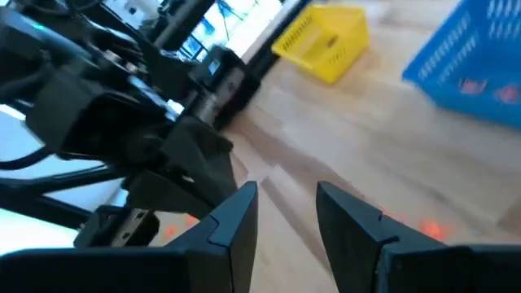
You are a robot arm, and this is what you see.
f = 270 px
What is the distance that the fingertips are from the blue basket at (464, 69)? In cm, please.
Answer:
Something like 28.7 cm.
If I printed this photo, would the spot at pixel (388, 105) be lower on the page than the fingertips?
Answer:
No.
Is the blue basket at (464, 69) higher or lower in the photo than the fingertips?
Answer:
In the photo, the blue basket at (464, 69) appears higher than the fingertips.
